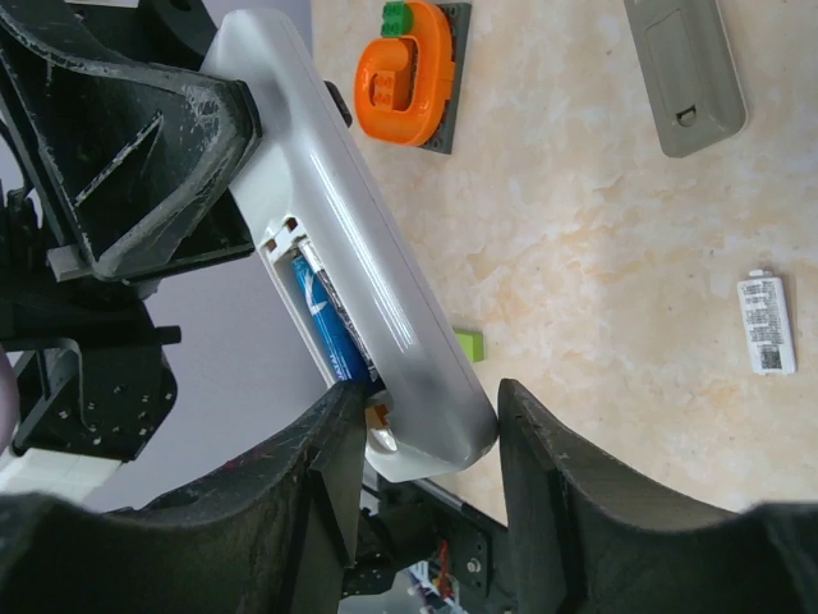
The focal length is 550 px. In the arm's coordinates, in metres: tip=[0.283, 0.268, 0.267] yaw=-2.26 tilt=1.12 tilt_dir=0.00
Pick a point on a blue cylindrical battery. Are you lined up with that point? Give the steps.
Blue cylindrical battery: at (348, 365)
Spot straight below the gripper: (430, 386)
Offset right in the picture ≈ -0.009 m
Offset up in the picture ≈ 0.007 m
Picture right, in the arm's axes = (cos(yaw), sin(yaw)) = (cos(-2.26), sin(-2.26)) = (-0.636, -0.772)
Picture up, in the arm's axes = (-sin(yaw), cos(yaw)) = (0.772, -0.636)
Move = offset right * picture right + offset up * picture up = -0.009 * (-0.636, -0.772) + 0.007 * (0.772, -0.636) = (0.011, 0.002) m
Goal = tip + move = (0.283, 0.268) + (0.011, 0.002) = (0.294, 0.270) m
Distance to move = sqrt(0.011^2 + 0.002^2) = 0.011 m
Lined up (within 0.02 m)? 0.011 < 0.02, so yes
